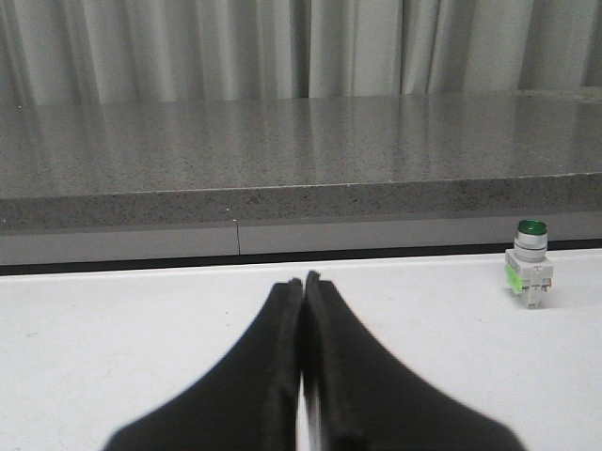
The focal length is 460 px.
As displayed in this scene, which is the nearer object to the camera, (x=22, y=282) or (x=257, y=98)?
(x=22, y=282)

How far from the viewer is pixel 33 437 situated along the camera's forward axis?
32.1cm

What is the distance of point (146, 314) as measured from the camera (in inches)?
17.87

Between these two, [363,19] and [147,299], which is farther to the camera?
[363,19]

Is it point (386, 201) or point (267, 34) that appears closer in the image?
point (386, 201)

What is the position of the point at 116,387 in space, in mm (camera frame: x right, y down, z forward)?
(-145, 143, 364)

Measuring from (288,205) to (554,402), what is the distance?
30.1 centimetres

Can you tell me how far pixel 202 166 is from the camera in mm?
585

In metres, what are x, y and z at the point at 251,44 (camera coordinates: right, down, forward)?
(-0.117, -0.372, 1.074)

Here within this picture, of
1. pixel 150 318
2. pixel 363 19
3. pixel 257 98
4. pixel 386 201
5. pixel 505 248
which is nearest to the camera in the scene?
pixel 150 318

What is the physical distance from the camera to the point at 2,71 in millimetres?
1070

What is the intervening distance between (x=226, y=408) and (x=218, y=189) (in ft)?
1.471

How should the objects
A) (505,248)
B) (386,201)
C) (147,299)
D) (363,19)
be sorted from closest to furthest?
(147,299) → (386,201) → (505,248) → (363,19)

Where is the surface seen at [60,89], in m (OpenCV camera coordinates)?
(-0.566, -0.270, 1.091)

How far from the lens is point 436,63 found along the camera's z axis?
41.97 inches

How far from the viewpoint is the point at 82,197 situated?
1.639 feet

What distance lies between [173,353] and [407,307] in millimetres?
222

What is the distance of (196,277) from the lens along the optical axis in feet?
1.695

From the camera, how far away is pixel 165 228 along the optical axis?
20.63 inches

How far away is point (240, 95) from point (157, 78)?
0.193 meters

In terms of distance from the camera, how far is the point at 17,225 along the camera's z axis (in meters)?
0.509

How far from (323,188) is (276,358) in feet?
1.403

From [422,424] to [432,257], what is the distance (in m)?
0.503
